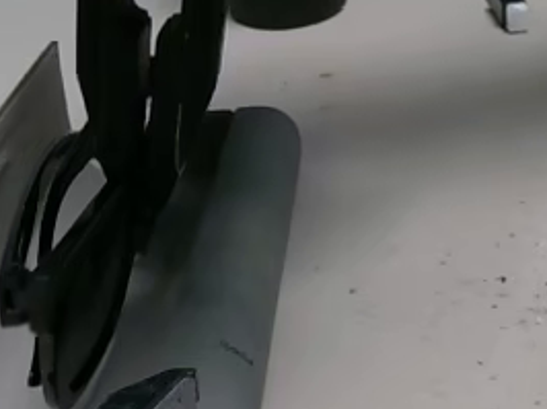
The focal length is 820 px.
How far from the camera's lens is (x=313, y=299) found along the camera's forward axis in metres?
0.238

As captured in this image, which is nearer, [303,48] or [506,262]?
[506,262]

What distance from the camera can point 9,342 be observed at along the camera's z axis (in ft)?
0.769

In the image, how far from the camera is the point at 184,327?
197 millimetres

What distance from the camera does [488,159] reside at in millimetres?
286

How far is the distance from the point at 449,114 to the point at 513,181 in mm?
53

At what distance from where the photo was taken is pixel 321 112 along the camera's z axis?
1.087 ft

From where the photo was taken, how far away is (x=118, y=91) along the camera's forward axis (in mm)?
197

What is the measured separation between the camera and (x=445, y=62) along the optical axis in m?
0.352

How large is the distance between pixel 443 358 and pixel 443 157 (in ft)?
0.333

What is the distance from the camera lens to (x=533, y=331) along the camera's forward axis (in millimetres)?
213

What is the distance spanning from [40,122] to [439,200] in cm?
13.2

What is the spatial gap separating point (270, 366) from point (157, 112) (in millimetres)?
73

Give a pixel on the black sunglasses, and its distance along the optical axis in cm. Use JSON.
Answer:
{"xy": [64, 274], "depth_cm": 17.3}

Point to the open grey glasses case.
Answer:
(231, 233)

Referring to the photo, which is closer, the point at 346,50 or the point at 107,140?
the point at 107,140

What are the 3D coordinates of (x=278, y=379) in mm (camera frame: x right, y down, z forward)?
(2, 47, 214)

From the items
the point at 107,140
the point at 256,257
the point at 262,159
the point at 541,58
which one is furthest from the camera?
the point at 541,58

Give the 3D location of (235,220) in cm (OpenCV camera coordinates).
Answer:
(-1.0, 0.5, 23.4)
